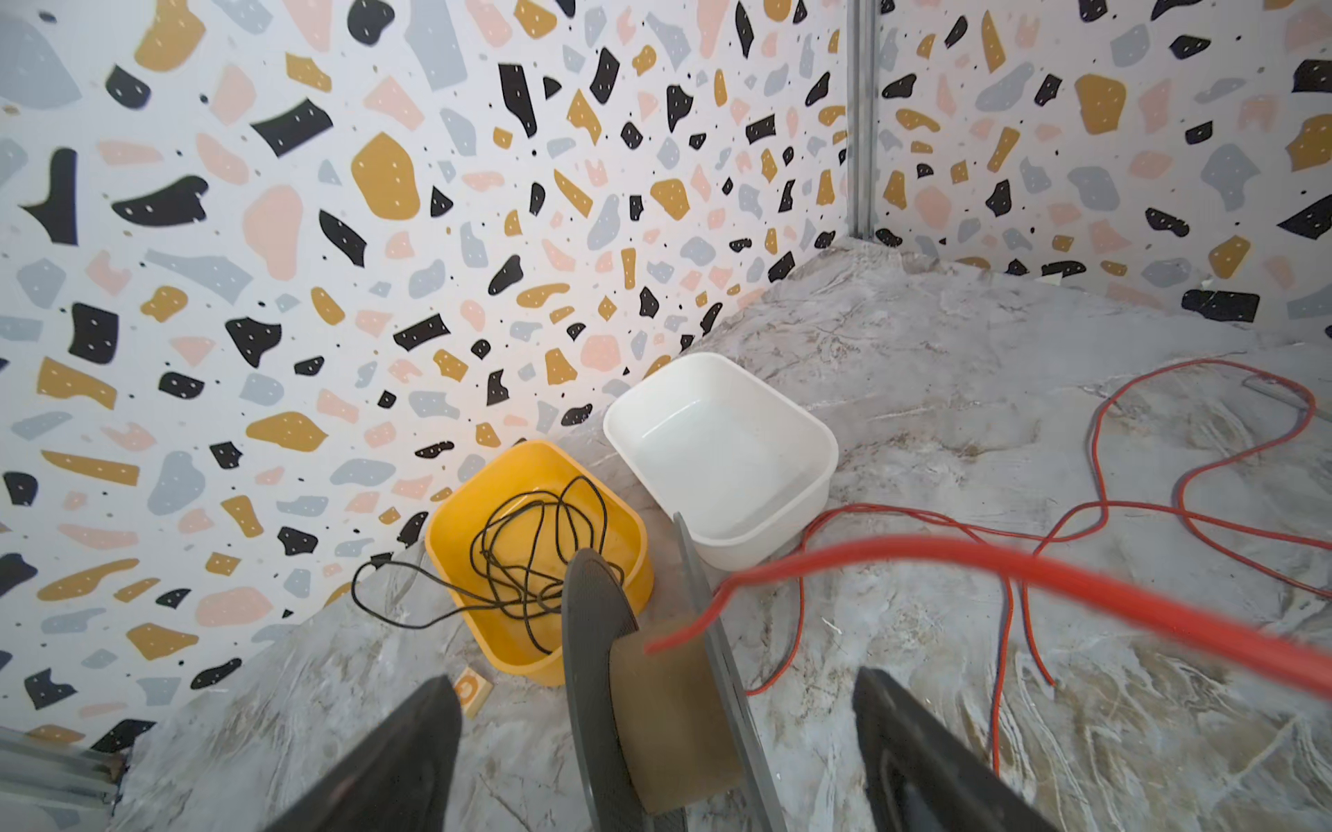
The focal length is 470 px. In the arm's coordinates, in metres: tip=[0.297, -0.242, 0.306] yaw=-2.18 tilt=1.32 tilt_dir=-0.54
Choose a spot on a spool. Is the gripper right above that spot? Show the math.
Spool: pixel (599, 649)
Spot straight below the gripper: below the picture
Offset right in the picture ≈ -0.068 m
Offset up in the picture ≈ 0.082 m
Picture right, in the arm's axes = (cos(yaw), sin(yaw)) = (cos(-2.18), sin(-2.18)) = (-0.572, -0.820)
Picture up, in the arm's axes = (-sin(yaw), cos(yaw)) = (0.820, -0.572)
Move = offset right × picture right + offset up × picture up = -0.068 × (-0.572, -0.820) + 0.082 × (0.820, -0.572) = (0.106, 0.009) m
New position = tip + move = (0.297, -0.242) + (0.106, 0.009) = (0.403, -0.233) m
Length of the move = √(0.106² + 0.009²) = 0.106 m
Lined up (within 0.02 m)? 0.106 ≥ 0.02, so no
